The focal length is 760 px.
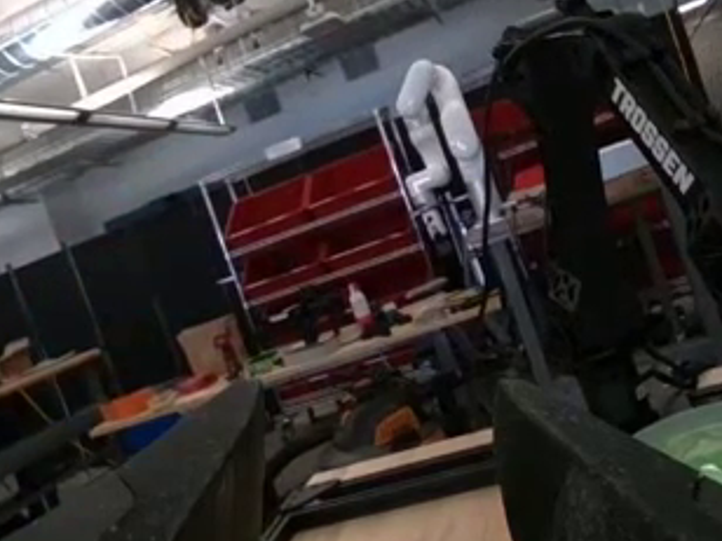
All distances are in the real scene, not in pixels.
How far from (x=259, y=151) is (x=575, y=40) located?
4513 mm

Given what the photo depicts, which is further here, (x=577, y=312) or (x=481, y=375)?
(x=481, y=375)

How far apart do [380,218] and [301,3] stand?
180.3 cm

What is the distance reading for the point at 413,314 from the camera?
3.33 m

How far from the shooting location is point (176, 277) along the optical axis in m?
4.32

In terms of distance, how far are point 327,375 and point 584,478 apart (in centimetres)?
337.5

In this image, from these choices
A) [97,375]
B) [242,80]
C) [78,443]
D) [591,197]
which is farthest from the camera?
[242,80]

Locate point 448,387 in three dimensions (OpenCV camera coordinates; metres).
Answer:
(0.355, 0.480, 3.122)

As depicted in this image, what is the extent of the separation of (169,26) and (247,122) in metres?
0.76

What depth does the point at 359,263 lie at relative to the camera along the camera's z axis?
144.93 inches

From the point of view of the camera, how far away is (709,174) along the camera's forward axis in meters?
0.48

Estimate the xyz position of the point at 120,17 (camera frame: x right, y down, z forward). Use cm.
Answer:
(-122.9, -129.2, 383.4)

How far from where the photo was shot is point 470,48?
16.169 ft

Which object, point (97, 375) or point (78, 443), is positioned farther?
point (97, 375)

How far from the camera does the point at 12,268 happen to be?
4687 millimetres

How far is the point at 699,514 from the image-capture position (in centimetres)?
6.8

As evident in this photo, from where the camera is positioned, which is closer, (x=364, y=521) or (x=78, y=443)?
(x=364, y=521)

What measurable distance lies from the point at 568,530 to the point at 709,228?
0.44 metres

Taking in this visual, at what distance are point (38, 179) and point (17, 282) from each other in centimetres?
86.2

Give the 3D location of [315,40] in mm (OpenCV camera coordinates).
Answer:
(-297, -1459, 4844)

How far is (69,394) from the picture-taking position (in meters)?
3.78

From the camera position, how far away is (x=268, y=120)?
498.6 cm

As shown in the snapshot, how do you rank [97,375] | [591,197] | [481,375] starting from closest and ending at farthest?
[591,197], [481,375], [97,375]
